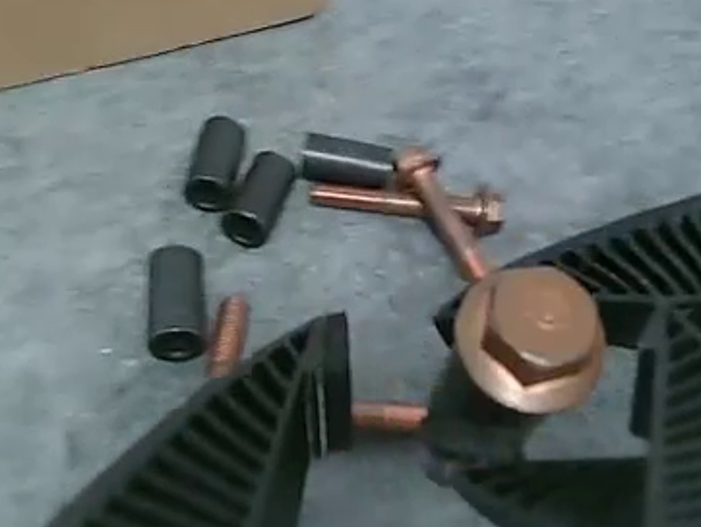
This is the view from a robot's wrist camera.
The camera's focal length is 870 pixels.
1. distance camera the copper hex-head bolt at [529, 332]
11.6 centimetres
2. Quick check: the copper hex-head bolt at [529, 332] wider than 0.88 centimetres?
yes
